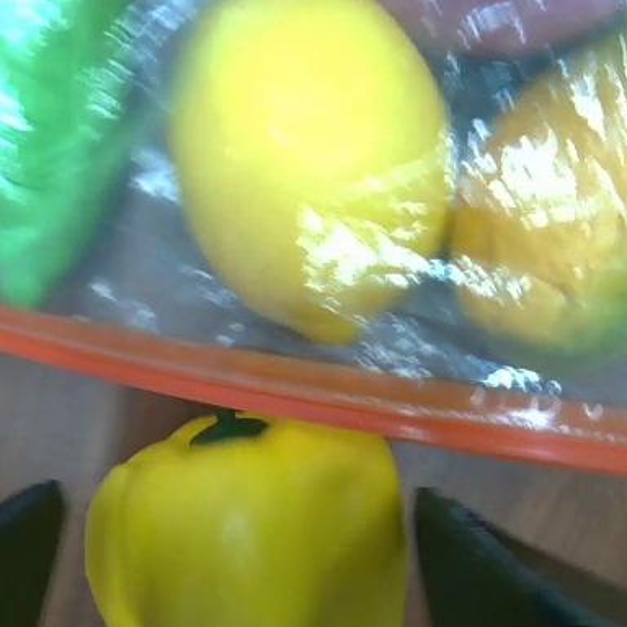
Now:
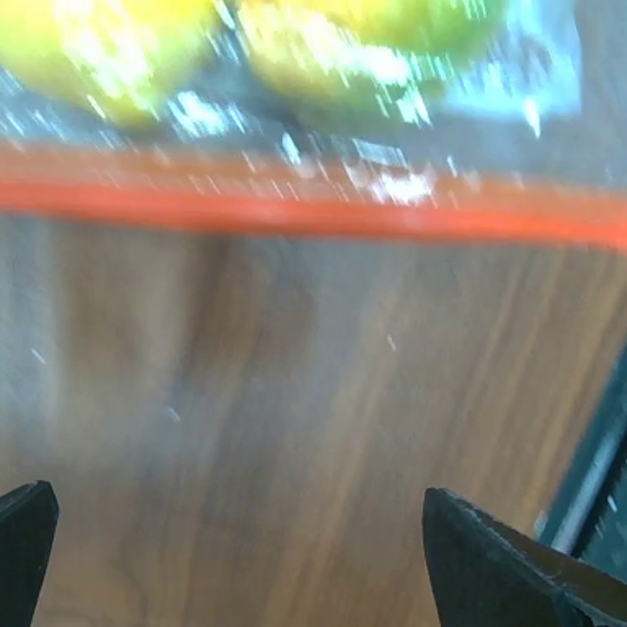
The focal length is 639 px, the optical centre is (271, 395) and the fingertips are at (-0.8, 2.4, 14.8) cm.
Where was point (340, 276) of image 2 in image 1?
[491, 482]
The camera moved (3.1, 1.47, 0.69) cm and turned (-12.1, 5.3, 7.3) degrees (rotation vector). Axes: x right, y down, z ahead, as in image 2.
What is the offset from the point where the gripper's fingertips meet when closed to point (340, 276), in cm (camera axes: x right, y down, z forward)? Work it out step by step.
Same point in image 1: (491, 482)
Lens distortion: small
Without the rotation = (491, 482) rotated by (12.1, -5.3, -7.3) degrees = (427, 322)
Shift in x = 427 - 340 = 87 px
Pixels from centre = 427 - 271 = 156 px
Depth = (focal length * move right - pixels from centre * move ahead) / shift = (639 * 3.1 - 156 * 0.69) / 87 = (1980.9 - 107.64) / 87 = 1873.26 / 87 = 21.5 cm
Right of the camera = (x - centre x) * depth / focal length = (340 - 271) * 21.5 / 639 = 2.3 cm
Down from the camera = (y - centre y) * depth / focal length = (276 - 395) * 21.5 / 639 = -4.0 cm
Offset = (right, down, depth) - fingertips = (2.3, -4.0, 21.5) - (-0.8, 2.4, 14.8) = (3.1, -6.4, 6.7) cm
Between the fingers? no
